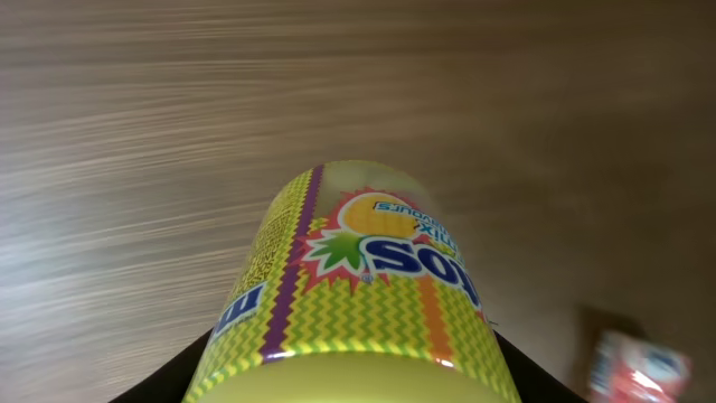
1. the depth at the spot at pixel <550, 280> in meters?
0.282 m
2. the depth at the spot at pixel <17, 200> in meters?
0.218 m
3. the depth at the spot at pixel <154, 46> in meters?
0.235 m
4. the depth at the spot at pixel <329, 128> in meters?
0.255 m
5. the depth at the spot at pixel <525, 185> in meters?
0.281 m
